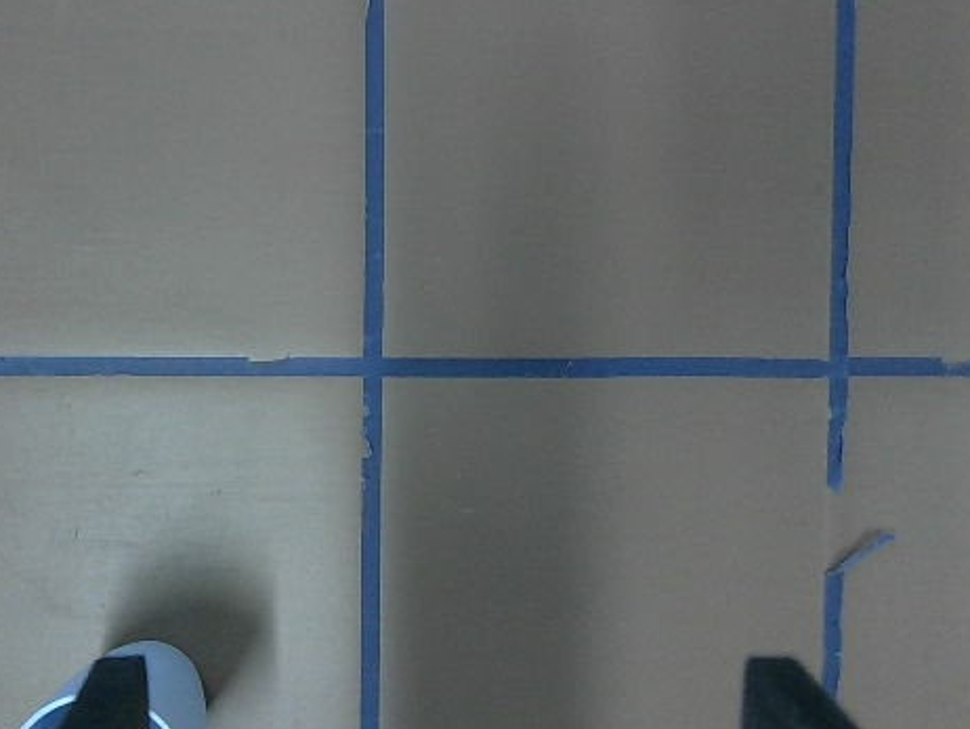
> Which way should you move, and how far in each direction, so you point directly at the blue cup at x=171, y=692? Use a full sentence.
To line the gripper up with the blue cup at x=171, y=692, it should move 10.2 cm left and 14.1 cm down.
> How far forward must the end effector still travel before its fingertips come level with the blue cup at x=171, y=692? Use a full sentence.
The blue cup at x=171, y=692 lies ahead of the gripper tips, along the gripper axis, by 28.0 cm.
